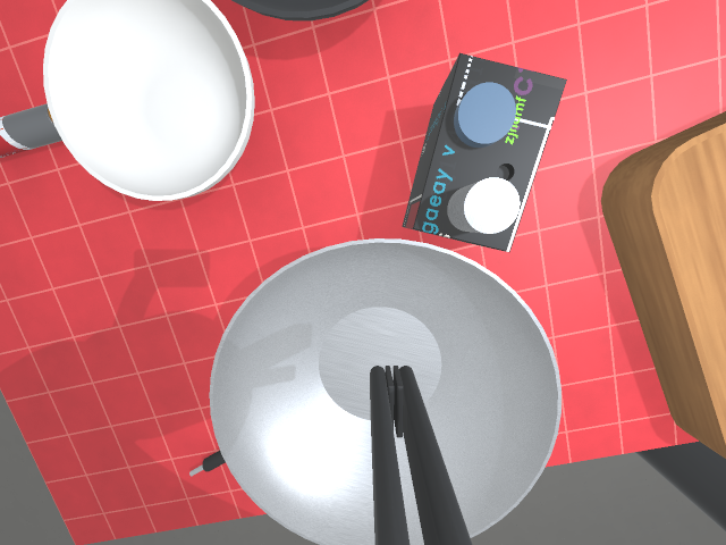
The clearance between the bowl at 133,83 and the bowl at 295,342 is 70 mm.
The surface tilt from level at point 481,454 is 49°.
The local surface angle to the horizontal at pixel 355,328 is 0°.
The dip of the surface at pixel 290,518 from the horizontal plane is 84°.
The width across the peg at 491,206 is 23 mm.
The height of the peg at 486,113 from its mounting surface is 8 mm.
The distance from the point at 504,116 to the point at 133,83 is 234 mm.
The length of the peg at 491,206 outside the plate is 28 mm.
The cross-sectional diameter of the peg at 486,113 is 26 mm.
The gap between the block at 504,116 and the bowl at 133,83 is 104 mm.
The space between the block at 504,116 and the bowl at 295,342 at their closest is 5 mm.
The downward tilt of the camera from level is 80°.
